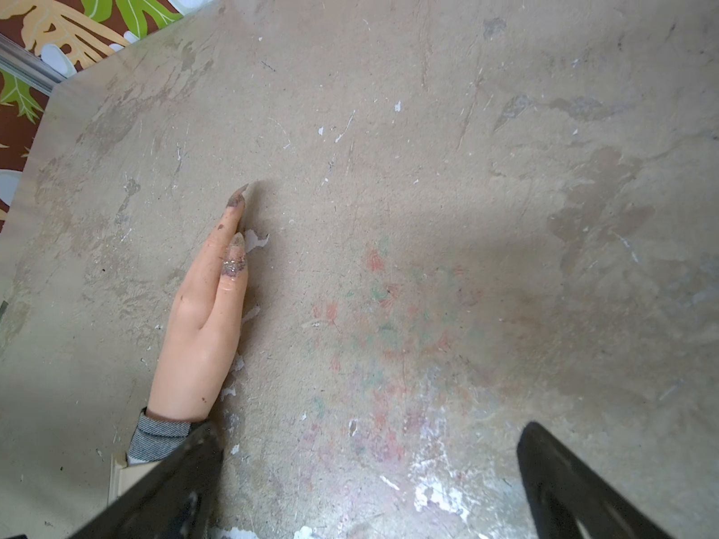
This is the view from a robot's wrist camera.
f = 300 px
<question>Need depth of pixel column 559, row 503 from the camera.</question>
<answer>I'd say 0.076 meters.</answer>
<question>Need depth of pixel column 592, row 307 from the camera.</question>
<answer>I'd say 0.160 meters.</answer>
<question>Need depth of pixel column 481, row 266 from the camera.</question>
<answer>I'd say 0.189 meters.</answer>
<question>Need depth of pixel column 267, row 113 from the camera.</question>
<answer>I'd say 0.309 meters.</answer>
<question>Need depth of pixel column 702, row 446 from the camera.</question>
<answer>I'd say 0.132 meters.</answer>
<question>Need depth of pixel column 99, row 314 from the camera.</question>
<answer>I'd say 0.349 meters.</answer>
